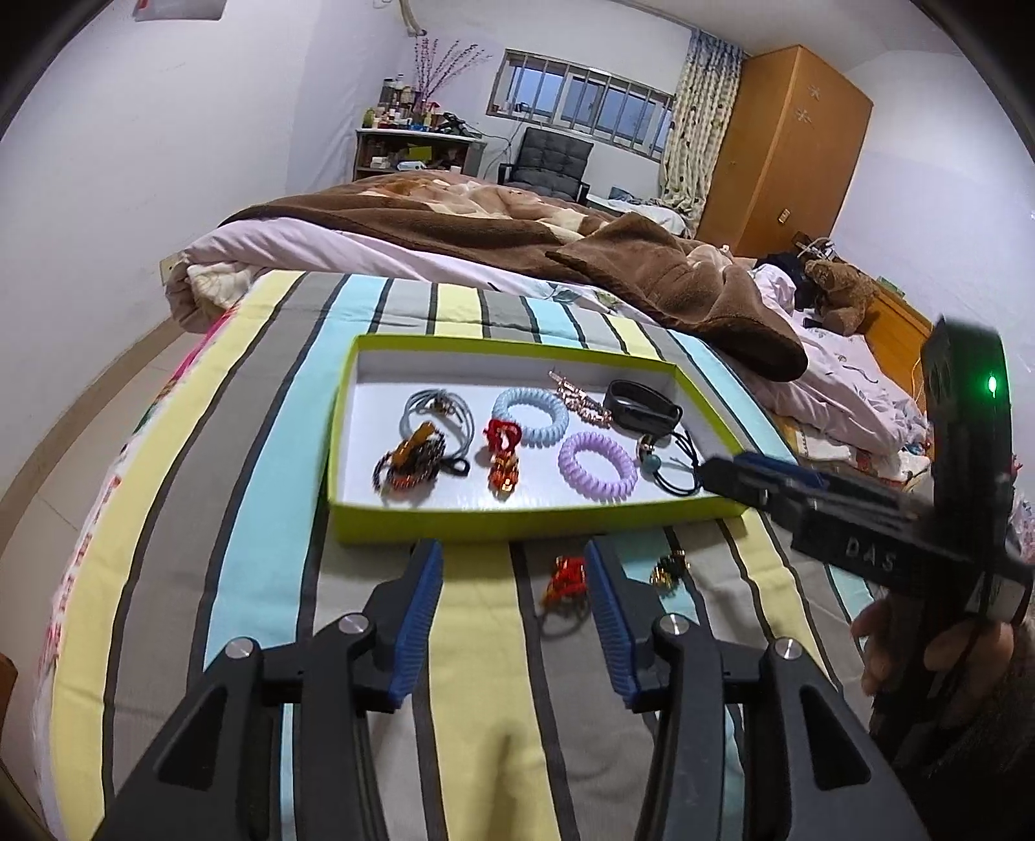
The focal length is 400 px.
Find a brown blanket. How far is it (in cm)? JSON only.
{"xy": [698, 299], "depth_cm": 63.0}
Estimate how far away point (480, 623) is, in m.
0.169
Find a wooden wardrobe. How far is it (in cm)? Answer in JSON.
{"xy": [774, 171], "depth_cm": 130.8}
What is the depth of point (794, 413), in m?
0.656
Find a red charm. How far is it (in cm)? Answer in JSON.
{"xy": [501, 433], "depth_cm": 24.4}
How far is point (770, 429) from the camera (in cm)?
35.9
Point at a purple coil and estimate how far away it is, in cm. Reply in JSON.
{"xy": [590, 486], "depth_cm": 23.8}
